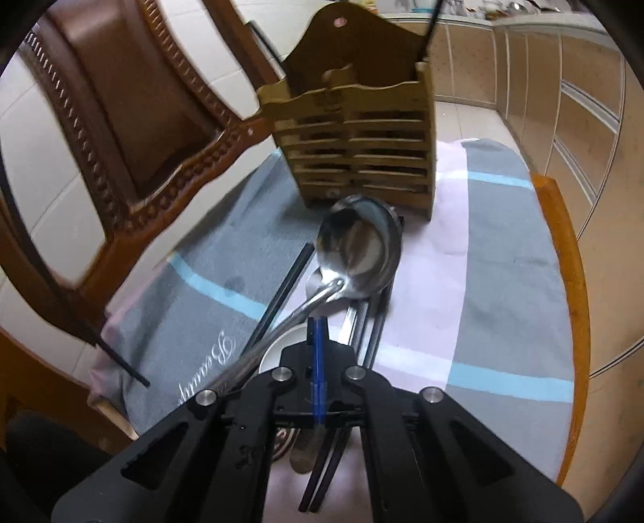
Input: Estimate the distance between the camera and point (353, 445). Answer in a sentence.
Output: That's 0.110 metres.
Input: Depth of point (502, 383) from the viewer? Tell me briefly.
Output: Looks like 0.102 metres.
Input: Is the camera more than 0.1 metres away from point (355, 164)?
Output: yes
